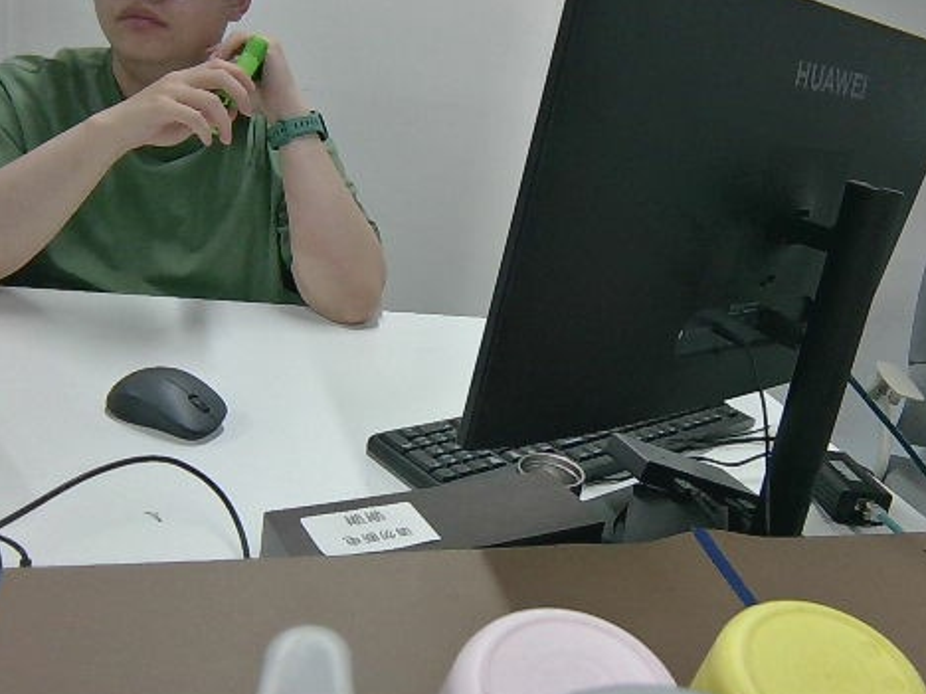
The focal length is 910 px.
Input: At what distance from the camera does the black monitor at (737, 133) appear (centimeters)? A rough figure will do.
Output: Roughly 61 cm.
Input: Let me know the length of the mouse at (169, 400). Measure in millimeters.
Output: Looks like 98 mm.
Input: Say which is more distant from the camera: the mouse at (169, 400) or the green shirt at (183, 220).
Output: The green shirt is the more distant one.
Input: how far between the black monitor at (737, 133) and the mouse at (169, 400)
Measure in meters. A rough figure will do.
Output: Roughly 0.53 m in a straight line.
